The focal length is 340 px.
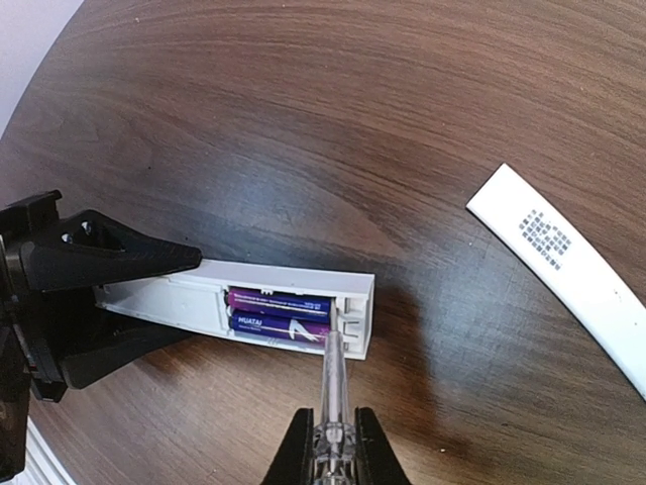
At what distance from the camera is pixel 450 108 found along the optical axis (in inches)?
6.29

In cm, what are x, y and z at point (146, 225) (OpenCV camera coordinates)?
(-11.6, -0.9, 19.9)

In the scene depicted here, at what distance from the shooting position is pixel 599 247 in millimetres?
125

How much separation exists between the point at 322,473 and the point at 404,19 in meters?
0.23

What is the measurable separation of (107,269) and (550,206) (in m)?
0.19

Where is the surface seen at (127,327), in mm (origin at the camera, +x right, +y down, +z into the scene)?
(-104, 45, 153)

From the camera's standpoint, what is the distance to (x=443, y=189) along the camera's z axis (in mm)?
152

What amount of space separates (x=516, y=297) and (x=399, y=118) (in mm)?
104

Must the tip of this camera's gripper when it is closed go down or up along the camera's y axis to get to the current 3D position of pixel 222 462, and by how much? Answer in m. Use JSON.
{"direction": "down", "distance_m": 0.064}

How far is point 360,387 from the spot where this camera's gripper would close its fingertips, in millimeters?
53

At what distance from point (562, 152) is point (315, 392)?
0.17 metres

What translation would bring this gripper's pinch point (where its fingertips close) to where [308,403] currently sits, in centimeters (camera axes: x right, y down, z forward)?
(-1.1, 2.2, 5.6)

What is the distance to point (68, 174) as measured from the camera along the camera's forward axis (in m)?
0.25

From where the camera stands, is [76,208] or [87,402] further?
[76,208]

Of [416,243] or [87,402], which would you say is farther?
[87,402]

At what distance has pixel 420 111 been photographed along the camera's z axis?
0.16 metres

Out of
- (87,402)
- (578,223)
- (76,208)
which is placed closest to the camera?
(578,223)

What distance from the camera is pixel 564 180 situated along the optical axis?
136 mm

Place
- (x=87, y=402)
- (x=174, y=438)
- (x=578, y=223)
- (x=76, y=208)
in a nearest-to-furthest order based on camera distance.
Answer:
(x=578, y=223) → (x=174, y=438) → (x=87, y=402) → (x=76, y=208)

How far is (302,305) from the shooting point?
12.7 cm

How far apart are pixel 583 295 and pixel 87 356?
22.4 centimetres

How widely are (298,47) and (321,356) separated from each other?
0.601 feet

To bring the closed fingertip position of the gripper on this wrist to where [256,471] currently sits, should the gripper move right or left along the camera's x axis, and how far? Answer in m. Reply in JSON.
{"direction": "left", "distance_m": 0.038}

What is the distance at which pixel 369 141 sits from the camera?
6.60 inches

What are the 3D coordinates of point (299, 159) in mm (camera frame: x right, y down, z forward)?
(-15, -43, 177)

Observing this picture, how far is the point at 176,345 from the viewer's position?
0.572ft

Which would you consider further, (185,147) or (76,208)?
(76,208)
